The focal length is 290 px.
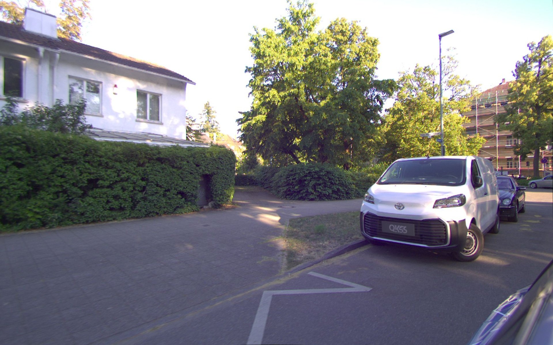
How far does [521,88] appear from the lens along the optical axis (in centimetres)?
3695

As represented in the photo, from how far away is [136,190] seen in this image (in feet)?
28.8

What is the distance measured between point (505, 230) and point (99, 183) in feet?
35.8

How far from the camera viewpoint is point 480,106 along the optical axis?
183ft

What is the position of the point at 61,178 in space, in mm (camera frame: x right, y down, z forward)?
(-5508, 221, 7462)

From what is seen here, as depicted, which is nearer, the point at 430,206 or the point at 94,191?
the point at 430,206

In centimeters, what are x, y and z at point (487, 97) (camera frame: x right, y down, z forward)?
(4120, -1326, 5496)

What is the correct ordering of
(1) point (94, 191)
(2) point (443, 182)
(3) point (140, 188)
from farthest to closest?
(3) point (140, 188), (1) point (94, 191), (2) point (443, 182)

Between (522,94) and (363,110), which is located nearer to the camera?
(363,110)

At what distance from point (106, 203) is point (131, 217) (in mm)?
856

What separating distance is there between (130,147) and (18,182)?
8.96ft

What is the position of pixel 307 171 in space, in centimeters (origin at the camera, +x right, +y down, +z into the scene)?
(186, 11, 1538)

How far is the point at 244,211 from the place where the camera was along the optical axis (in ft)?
33.7

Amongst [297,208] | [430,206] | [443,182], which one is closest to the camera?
[430,206]

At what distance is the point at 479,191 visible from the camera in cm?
531

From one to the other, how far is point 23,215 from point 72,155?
1.73 m

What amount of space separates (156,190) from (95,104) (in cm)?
691

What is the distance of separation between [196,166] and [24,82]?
23.2ft

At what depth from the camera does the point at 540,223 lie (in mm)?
8199

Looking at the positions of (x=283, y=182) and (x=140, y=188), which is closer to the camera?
(x=140, y=188)

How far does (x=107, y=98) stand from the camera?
522 inches

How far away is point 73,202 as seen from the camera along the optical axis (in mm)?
7745

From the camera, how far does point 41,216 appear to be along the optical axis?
715cm
